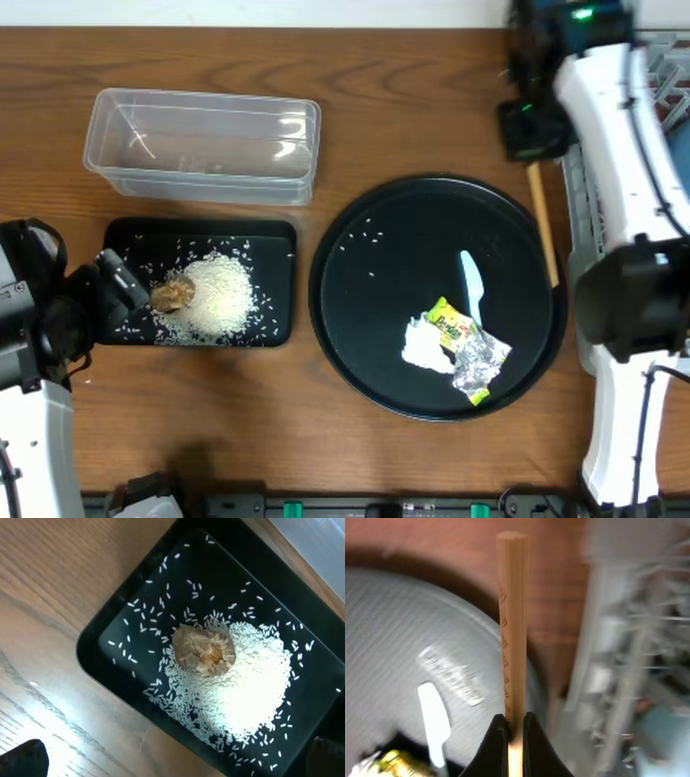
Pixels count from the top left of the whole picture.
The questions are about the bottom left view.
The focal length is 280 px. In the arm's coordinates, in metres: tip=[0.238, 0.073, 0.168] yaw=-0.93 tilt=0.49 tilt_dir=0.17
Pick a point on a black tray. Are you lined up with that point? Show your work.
Black tray: pixel (93, 653)
Going straight down, the gripper lands at: (133, 685)
Offset right in the picture: about -0.037 m
Offset up in the picture: about 0.030 m
Picture right, in the arm's axes = (cos(yaw), sin(yaw)) = (cos(-0.93), sin(-0.93)) = (0.598, -0.802)
Picture up, in the arm's axes = (-sin(yaw), cos(yaw)) = (0.802, 0.598)
Move = offset right * picture right + offset up * picture up = -0.037 * (0.598, -0.802) + 0.030 * (0.802, 0.598) = (0.002, 0.048) m
Target = tip + move = (0.238, 0.073) + (0.002, 0.048) = (0.240, 0.121) m
Length of the move = sqrt(0.002^2 + 0.048^2) = 0.048 m
Lined up (within 0.02 m)? 0.048 >= 0.02, so no
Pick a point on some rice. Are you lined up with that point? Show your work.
Rice: pixel (245, 689)
Going straight down, the gripper lands at: (133, 685)
Offset right in the picture: about 0.117 m
Offset up in the picture: about -0.006 m
Picture right, in the arm's axes = (cos(yaw), sin(yaw)) = (cos(-0.93), sin(-0.93)) = (0.598, -0.802)
Picture up, in the arm's axes = (-sin(yaw), cos(yaw)) = (0.802, 0.598)
Move = offset right * picture right + offset up * picture up = 0.117 * (0.598, -0.802) + (-0.006) * (0.802, 0.598) = (0.065, -0.097) m
Target = tip + move = (0.238, 0.073) + (0.065, -0.097) = (0.303, -0.024) m
Length of the move = sqrt(0.065^2 + (-0.097)^2) = 0.117 m
Lined up (within 0.02 m)? 0.117 >= 0.02, so no
